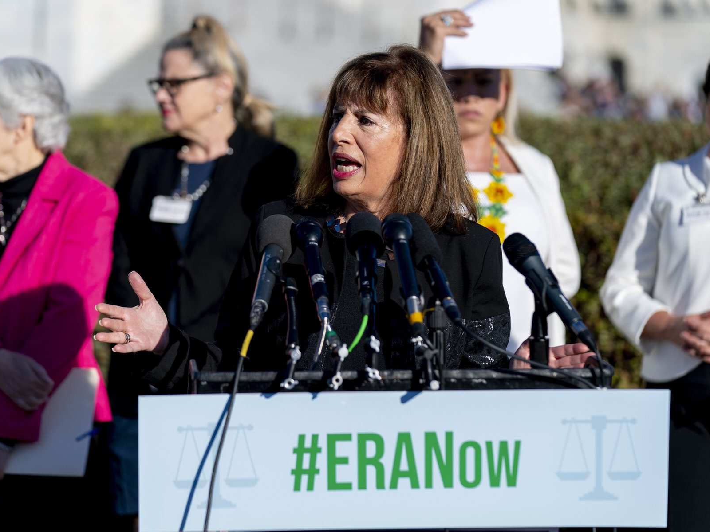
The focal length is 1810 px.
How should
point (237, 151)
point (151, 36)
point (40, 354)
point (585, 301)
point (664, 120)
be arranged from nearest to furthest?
point (40, 354), point (237, 151), point (585, 301), point (664, 120), point (151, 36)

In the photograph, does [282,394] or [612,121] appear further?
[612,121]

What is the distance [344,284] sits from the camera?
5.22 m

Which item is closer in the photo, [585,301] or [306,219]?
[306,219]

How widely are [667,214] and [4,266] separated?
2.84m

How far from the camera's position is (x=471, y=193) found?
585 cm

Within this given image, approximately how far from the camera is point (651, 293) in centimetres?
813

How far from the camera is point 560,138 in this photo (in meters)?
18.2

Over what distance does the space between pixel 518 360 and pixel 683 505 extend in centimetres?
255

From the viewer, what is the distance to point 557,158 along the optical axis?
1735 cm

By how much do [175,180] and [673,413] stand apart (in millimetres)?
3104

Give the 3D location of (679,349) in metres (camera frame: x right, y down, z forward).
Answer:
(1.34, 0.35, 7.50)

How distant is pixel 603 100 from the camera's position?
50889 millimetres

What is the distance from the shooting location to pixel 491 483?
399 centimetres

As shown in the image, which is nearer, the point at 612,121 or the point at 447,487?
the point at 447,487

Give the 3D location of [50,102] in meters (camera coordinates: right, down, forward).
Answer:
(-1.31, -0.70, 7.80)

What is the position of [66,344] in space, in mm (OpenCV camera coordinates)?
(-1139, 311, 7175)

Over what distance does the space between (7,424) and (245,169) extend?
8.44ft

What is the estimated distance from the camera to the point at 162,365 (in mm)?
4779

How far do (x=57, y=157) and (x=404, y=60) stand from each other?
8.65ft

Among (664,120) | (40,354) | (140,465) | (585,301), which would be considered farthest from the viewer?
(664,120)

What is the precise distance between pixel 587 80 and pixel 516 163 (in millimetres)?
57838

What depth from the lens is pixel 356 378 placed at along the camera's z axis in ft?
13.5
